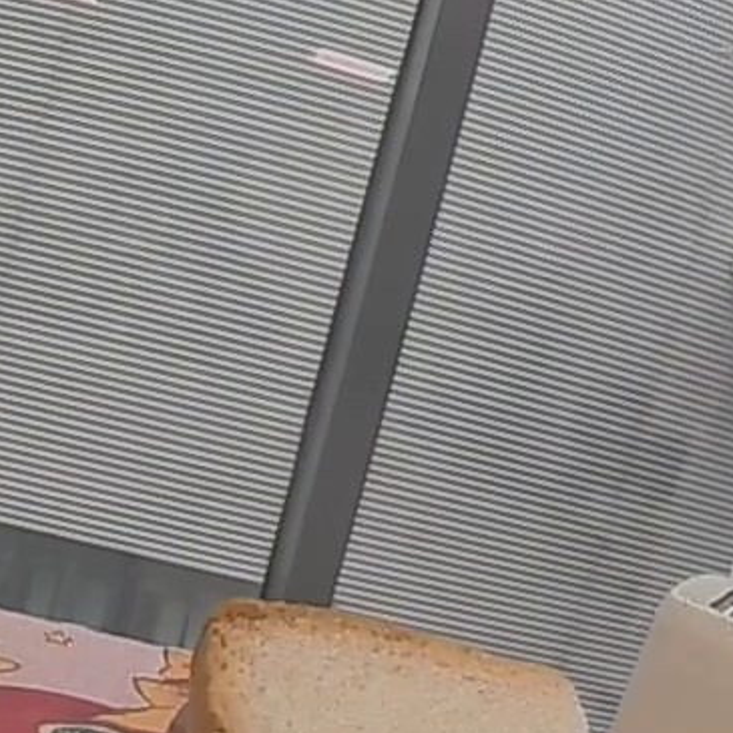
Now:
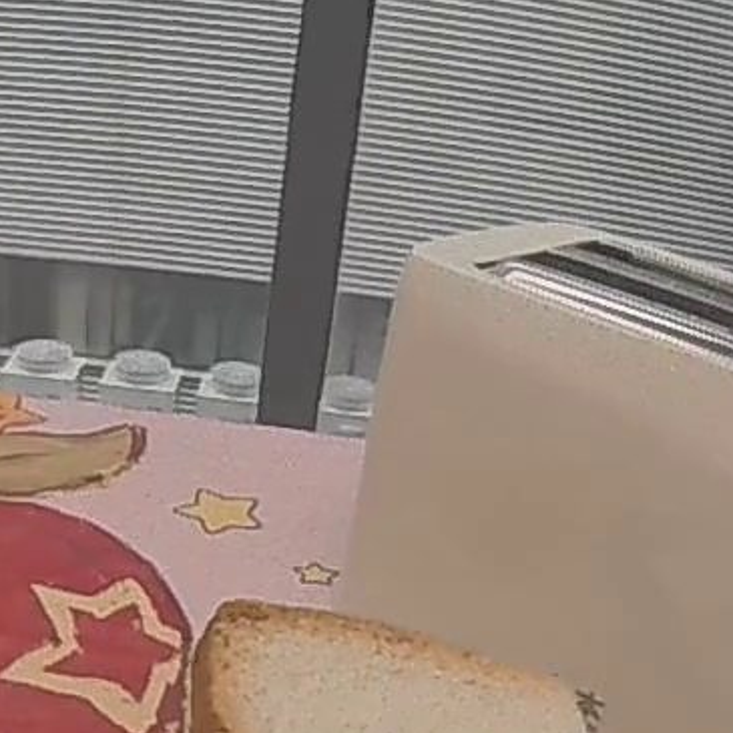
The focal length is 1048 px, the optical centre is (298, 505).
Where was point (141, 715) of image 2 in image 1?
out of view
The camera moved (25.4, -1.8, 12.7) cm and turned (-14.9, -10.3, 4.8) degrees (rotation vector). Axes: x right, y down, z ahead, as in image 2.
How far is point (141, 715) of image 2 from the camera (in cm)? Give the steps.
In image 1: out of view, so can't triangulate
Estimated depth ≈ 37.4 cm
